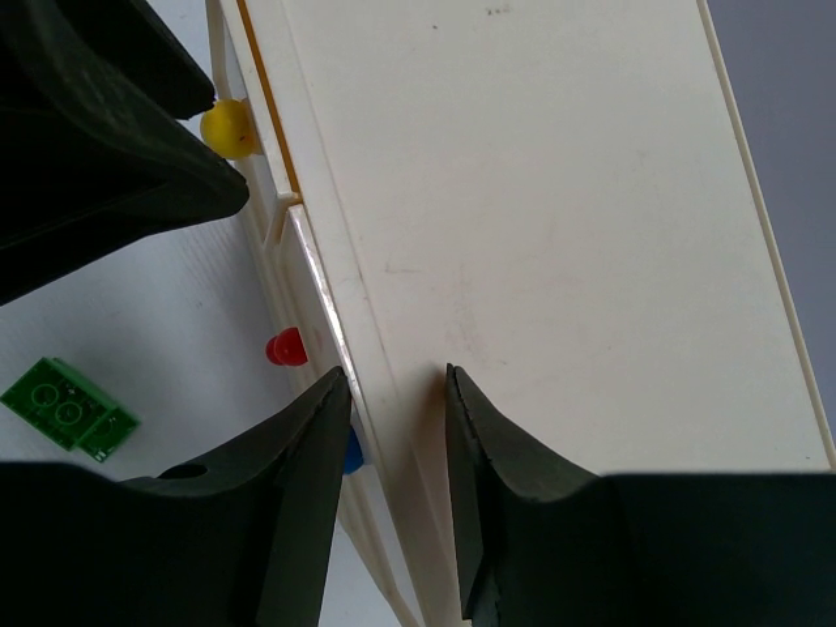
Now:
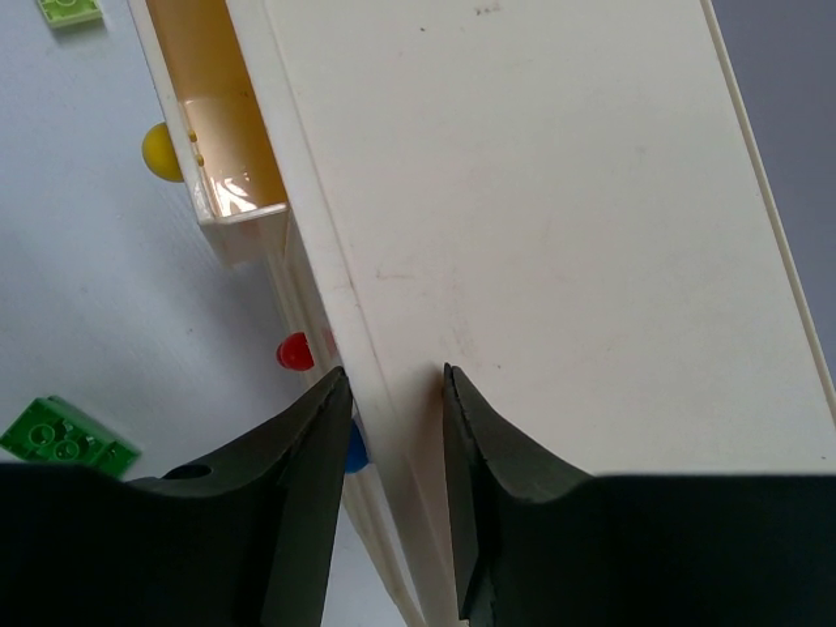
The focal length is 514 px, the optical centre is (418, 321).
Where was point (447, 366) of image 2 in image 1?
moved
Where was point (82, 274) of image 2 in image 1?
hidden
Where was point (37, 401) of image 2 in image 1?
[43, 361]
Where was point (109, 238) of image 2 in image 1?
hidden
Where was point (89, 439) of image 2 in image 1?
[91, 404]
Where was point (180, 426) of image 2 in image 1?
[181, 399]
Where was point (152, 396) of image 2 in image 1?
[155, 367]
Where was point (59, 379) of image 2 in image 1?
[64, 342]
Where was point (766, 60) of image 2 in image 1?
[766, 97]
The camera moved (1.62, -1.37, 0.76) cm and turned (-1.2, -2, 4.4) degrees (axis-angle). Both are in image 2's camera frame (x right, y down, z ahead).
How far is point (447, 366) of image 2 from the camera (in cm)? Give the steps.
Match in image 1: it moved, so can't triangulate
Depth by eye ~ 14.3 cm
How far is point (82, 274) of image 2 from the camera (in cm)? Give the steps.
Match in image 1: hidden, so can't triangulate
Depth by eye ~ 33.0 cm
